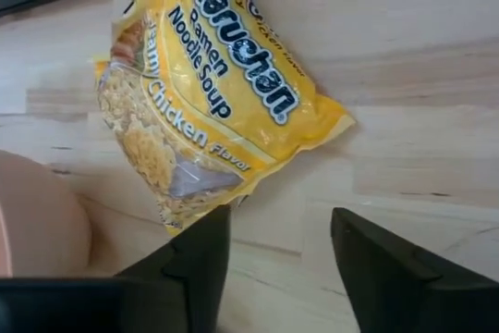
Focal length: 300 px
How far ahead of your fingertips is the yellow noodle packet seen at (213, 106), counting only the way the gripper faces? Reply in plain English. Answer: 4.2 cm ahead.
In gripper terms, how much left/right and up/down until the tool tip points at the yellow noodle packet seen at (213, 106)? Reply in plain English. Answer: 2.9 cm to the left and 3.4 cm up to line up with the yellow noodle packet seen at (213, 106).
